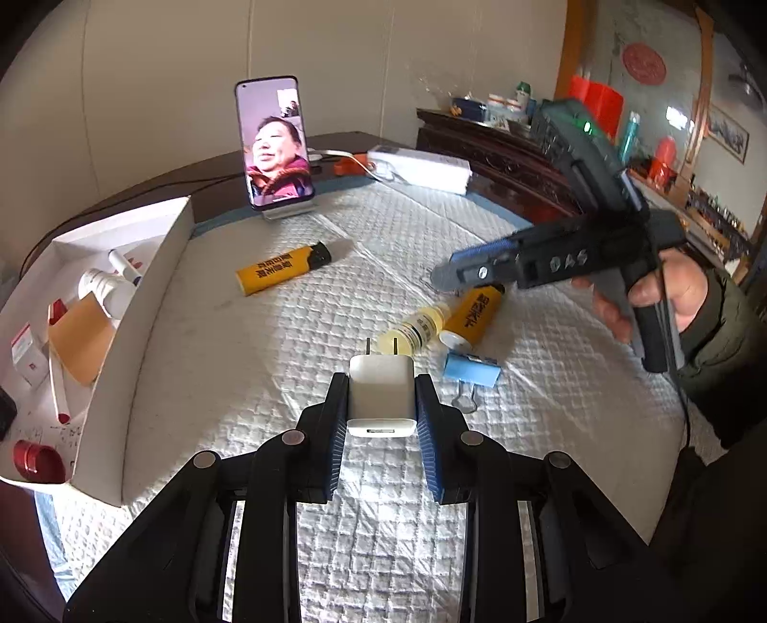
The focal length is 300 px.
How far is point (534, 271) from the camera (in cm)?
13.5
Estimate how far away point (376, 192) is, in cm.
35.9
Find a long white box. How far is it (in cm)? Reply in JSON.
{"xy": [153, 234], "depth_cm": 26.2}
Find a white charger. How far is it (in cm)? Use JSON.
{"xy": [382, 381], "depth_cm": 11.4}
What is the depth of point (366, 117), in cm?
70.0
